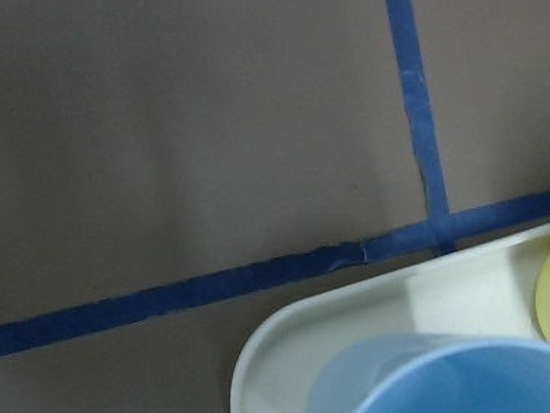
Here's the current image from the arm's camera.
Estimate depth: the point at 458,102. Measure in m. 0.240 meters.
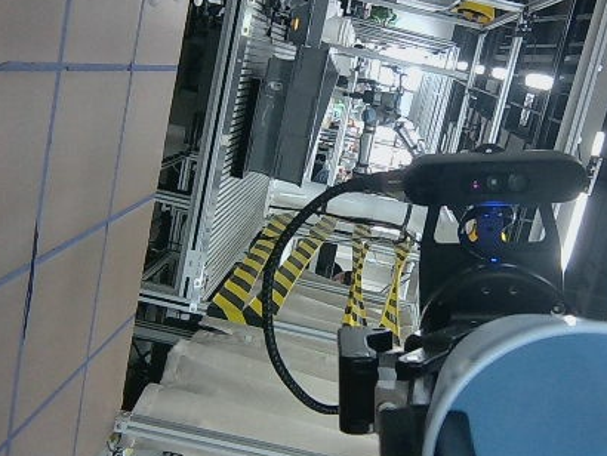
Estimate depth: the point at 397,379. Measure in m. 0.252 meters.
